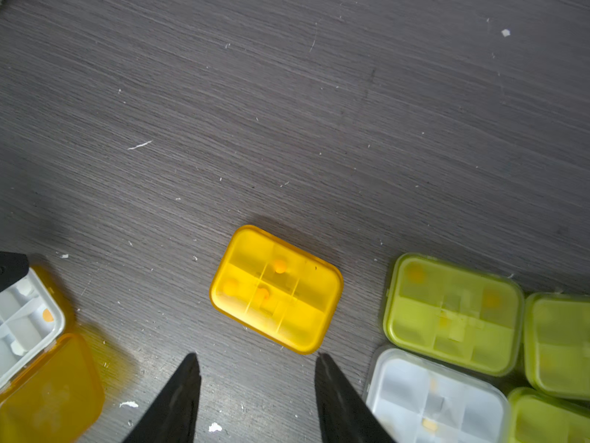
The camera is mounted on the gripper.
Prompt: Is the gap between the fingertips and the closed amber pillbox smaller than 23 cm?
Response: Yes.

